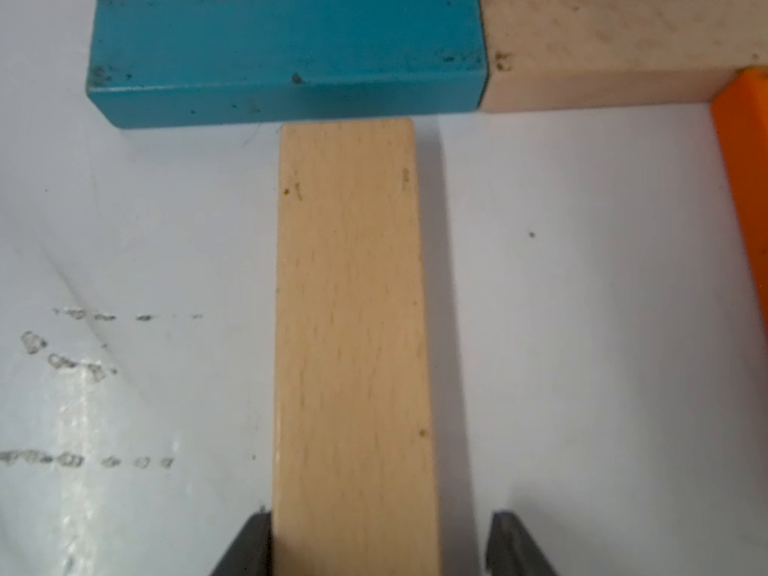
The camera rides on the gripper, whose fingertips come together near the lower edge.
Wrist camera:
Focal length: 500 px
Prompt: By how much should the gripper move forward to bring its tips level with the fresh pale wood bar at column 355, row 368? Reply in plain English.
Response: Along the gripper's pointing direction, the fresh pale wood bar at column 355, row 368 lies ahead of the fingertips by 1.4 cm.

